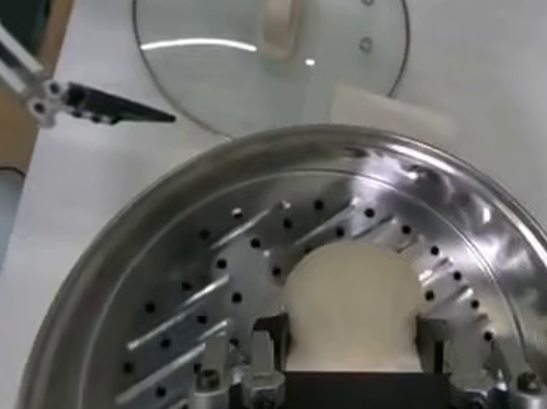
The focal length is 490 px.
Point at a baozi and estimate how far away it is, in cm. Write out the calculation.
Position in the image: (351, 307)
Edge pixels: (287, 306), (420, 306)
Span in pixels = 420 - 287 = 133 px
Physical span ≈ 6.2 cm
Distance = focal length × physical span / span in pixels = 490 × 6.2 / 133 = 22.8 cm
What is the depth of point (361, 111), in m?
0.28
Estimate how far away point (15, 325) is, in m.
0.41
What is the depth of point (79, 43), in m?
0.45
